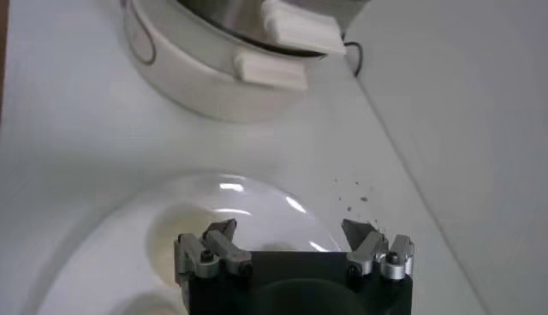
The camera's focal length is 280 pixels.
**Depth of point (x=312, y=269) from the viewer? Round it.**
6 inches

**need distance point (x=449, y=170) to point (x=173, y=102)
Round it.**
18 inches

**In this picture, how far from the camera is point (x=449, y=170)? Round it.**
19 inches

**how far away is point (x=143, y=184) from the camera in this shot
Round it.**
12 inches

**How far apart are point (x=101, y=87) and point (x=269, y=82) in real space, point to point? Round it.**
9 inches

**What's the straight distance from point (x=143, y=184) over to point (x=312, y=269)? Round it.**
9 inches

